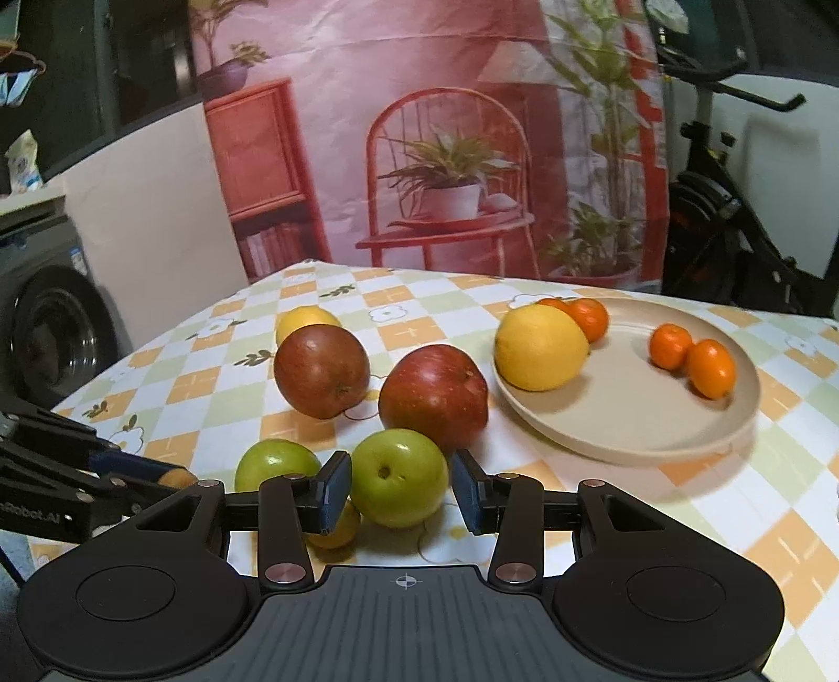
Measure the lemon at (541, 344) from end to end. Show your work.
Actual size ≈ 5.4 cm
Edge pixels: (541, 305), (541, 391)
Apparent size = 391 - 305 = 86 px
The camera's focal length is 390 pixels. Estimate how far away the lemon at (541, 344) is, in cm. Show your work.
Depth = focal length · actual size / apparent size = 390 · 5.4 / 86 = 24.5 cm
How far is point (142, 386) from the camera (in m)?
0.370
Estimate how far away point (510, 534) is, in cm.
7.0
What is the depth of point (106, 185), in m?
0.915
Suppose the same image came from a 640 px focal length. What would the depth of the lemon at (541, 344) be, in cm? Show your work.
Depth = focal length · actual size / apparent size = 640 · 5.4 / 86 = 40.2 cm
